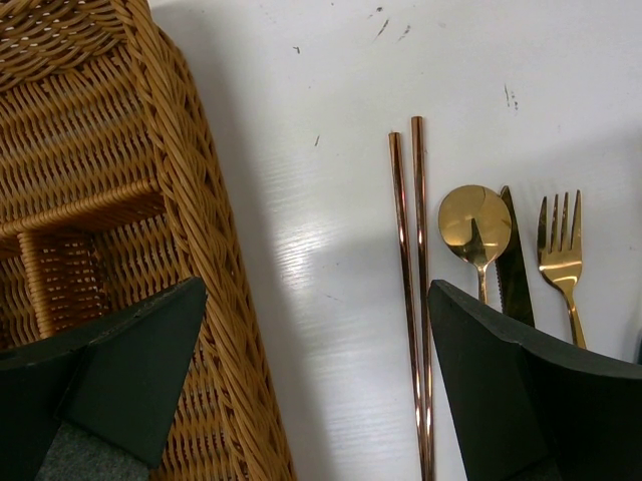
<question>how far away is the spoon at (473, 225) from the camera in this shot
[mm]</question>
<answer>227</answer>
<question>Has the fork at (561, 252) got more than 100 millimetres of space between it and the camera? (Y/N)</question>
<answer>Y</answer>
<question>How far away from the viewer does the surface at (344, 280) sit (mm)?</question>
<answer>244</answer>
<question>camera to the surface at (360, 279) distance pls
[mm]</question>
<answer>243</answer>
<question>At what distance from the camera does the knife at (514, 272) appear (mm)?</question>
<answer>228</answer>
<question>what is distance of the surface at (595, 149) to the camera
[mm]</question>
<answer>222</answer>
